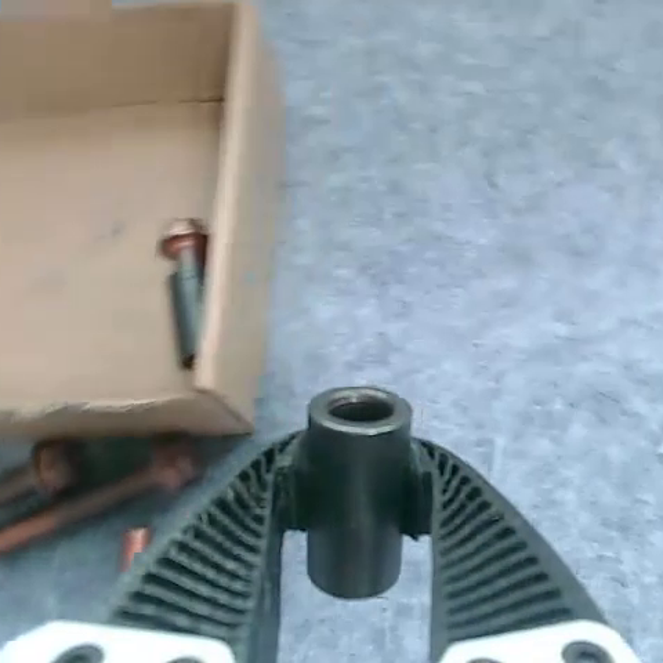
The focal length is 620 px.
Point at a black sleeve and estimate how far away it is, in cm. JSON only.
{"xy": [355, 515], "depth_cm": 11.0}
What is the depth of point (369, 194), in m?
0.258
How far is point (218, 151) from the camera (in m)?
0.270
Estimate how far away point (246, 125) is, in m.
0.215
